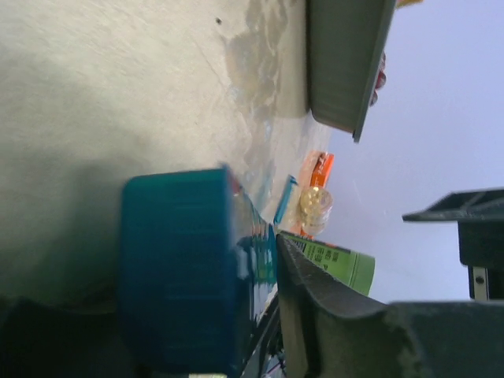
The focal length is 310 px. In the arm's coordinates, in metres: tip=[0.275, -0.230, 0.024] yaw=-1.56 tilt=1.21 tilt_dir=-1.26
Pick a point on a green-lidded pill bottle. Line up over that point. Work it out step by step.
Green-lidded pill bottle: at (352, 267)
Spot straight below the gripper: (202, 232)
Offset right in the image ≈ 0.122 m
Offset up in the image ≈ -0.112 m
Image right, in the arm's axes = (cos(yaw), sin(yaw)) = (cos(-1.56), sin(-1.56)) = (0.011, -1.000)
Image up, in the arm's axes = (-sin(yaw), cos(yaw)) = (1.000, 0.011)
Move = offset right × image right + offset up × image up = 0.122 × (0.011, -1.000) + (-0.112) × (1.000, 0.011) = (-0.111, -0.123) m
New position = tip + move = (0.275, -0.230) + (-0.111, -0.123) = (0.164, -0.353) m
Distance to move = √((-0.111)² + (-0.123)²) = 0.166 m
Already lined up (within 0.02 m)? 0.166 ≥ 0.02, so no
